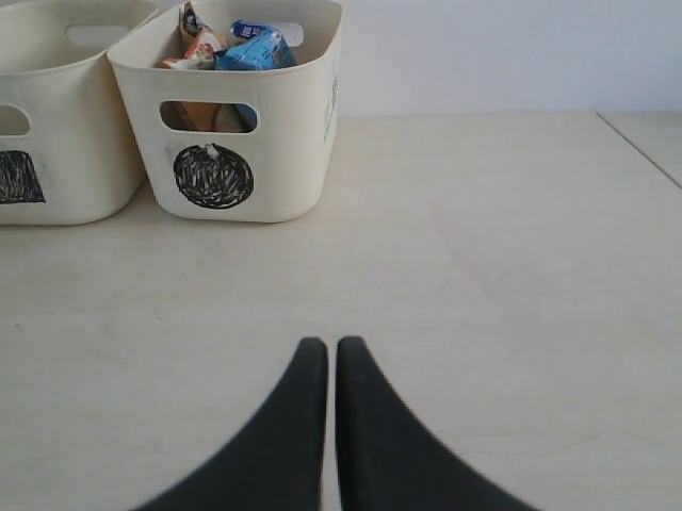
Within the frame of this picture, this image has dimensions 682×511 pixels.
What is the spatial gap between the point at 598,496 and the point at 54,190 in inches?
17.66

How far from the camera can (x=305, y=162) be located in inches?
17.65

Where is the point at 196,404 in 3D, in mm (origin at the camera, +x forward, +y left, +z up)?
(320, 86, -104)

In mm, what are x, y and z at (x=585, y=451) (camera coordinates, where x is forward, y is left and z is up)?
(291, -135, -121)

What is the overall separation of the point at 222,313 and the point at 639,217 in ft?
1.24

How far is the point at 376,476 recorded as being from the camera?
0.218 feet

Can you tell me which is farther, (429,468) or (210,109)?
(210,109)

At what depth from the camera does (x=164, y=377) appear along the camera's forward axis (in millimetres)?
337

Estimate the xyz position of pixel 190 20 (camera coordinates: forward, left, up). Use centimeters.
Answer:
(54.5, 15.3, 21.8)

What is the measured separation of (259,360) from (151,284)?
0.12 metres

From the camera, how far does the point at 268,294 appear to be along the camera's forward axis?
40.1 cm

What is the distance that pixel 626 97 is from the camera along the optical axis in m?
0.67

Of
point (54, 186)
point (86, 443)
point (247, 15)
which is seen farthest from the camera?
point (247, 15)

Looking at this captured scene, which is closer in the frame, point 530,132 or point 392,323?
point 392,323

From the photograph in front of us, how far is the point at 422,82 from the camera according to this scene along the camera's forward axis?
0.65m

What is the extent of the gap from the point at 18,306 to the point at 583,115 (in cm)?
65.0

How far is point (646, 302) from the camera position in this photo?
38.9 centimetres

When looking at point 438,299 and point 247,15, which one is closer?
point 438,299

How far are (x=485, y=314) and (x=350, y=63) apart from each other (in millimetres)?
376

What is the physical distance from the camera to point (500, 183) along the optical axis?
535 millimetres

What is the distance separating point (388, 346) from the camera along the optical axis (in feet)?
1.17

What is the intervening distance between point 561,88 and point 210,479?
695mm

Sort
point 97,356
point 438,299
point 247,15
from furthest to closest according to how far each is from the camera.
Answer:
point 247,15
point 438,299
point 97,356
